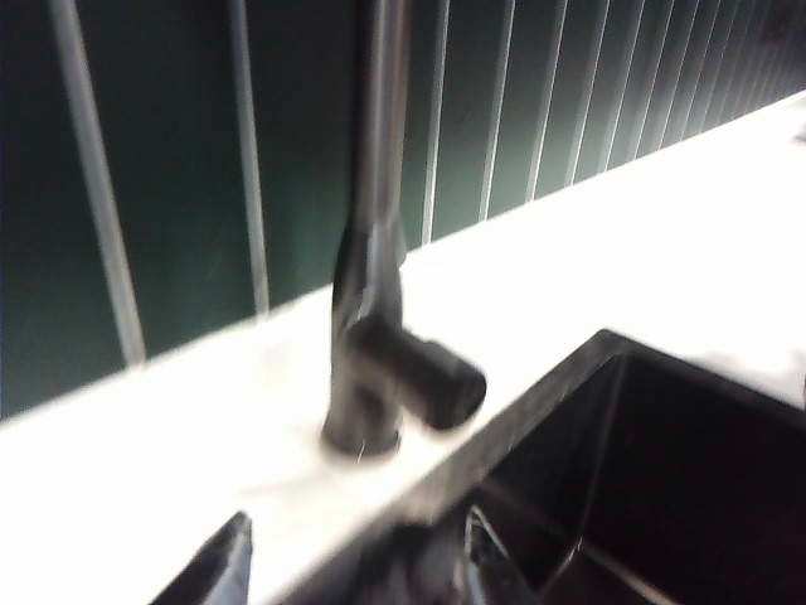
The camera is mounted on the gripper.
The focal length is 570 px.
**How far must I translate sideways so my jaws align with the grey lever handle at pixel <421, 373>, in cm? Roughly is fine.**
Estimate: 1 centimeter to the right.

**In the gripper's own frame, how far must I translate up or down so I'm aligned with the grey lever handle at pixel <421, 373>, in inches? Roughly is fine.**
It's 3 inches down in the gripper's frame.

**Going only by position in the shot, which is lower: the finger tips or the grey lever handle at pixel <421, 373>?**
In the shot, the finger tips appear lower than the grey lever handle at pixel <421, 373>.

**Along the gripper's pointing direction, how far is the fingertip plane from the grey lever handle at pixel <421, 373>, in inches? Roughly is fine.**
That'd be 6 inches.

